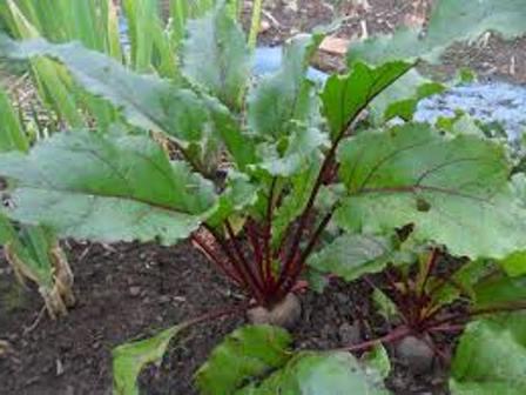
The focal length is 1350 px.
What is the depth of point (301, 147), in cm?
135.6
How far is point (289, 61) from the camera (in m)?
1.505
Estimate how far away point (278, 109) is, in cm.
151.6
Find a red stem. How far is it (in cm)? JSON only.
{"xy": [268, 238], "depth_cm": 152.3}
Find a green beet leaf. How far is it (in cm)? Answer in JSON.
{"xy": [288, 113], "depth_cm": 151.3}
